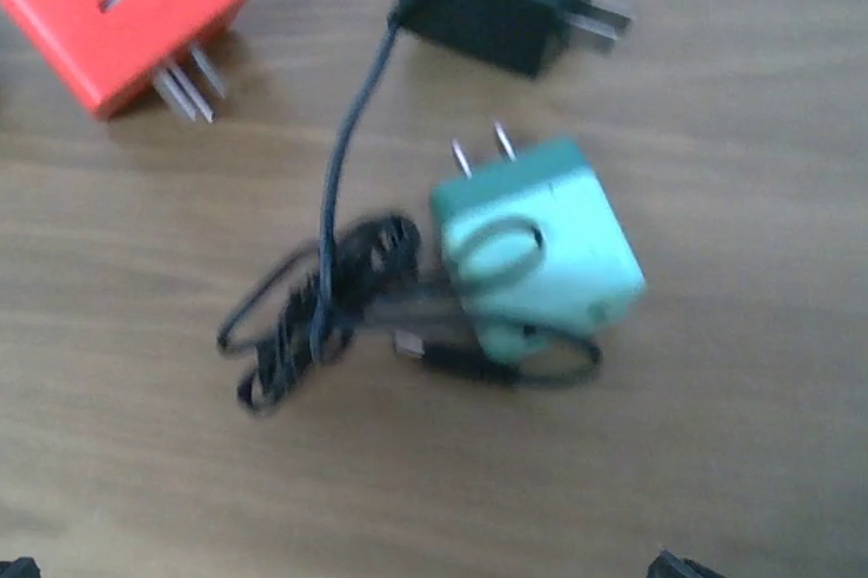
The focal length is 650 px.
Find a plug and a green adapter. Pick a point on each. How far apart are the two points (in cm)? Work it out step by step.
Plug: pixel (513, 22), depth ≈ 18.1 cm
Green adapter: pixel (535, 249), depth ≈ 15.5 cm
Gap in the image plane ≈ 6.9 cm
Depth gap = 18.1 - 15.5 = 2.6 cm
Total distance = √(gap in the image plane² + depth gap²) = √(6.9² + 2.6²) = 7.4 cm
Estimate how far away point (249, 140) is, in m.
0.214
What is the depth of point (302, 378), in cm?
18.7
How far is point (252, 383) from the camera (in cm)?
18.0
